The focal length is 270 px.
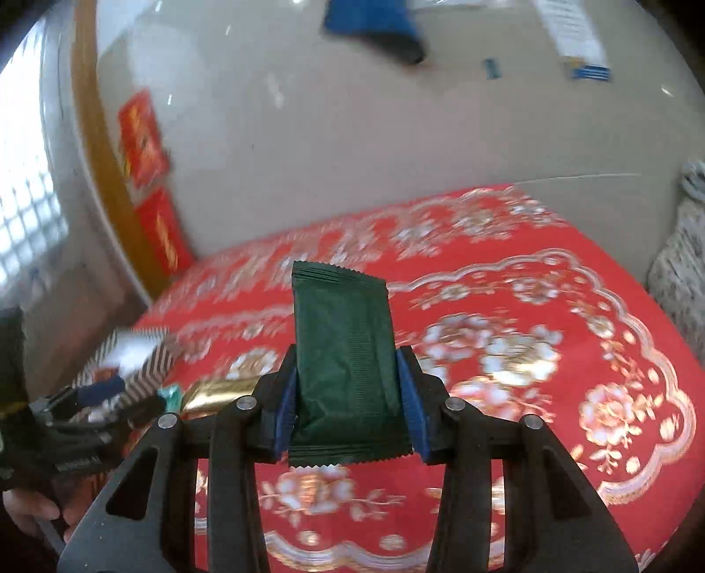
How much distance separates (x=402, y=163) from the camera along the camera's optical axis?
0.511 m

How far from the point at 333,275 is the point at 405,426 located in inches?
2.86

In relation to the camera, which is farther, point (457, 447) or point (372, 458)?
point (372, 458)

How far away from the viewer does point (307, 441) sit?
89 mm

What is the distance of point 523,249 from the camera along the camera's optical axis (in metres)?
0.280

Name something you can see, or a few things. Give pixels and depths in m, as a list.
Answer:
- striped box (135, 356): 0.336 m
- red tablecloth (529, 352): 0.170 m
- gold packet (220, 392): 0.198 m
- dark green snack packet (343, 352): 0.106 m

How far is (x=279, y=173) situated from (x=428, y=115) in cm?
34.3

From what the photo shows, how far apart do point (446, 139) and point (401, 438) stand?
1.804 feet

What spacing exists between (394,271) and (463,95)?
41.6cm

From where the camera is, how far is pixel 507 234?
0.319 m

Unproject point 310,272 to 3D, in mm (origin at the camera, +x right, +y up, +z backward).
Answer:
(-17, 7, -121)

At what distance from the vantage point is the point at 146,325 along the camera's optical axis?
0.440m

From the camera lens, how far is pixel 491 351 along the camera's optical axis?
0.610ft

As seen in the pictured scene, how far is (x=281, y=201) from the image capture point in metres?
0.584

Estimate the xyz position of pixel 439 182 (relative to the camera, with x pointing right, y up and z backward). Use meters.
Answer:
(0.189, 0.222, -0.520)

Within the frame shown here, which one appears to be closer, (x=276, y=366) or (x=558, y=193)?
(x=276, y=366)

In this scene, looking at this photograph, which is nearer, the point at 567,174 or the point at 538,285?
the point at 538,285

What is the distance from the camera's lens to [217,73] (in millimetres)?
420
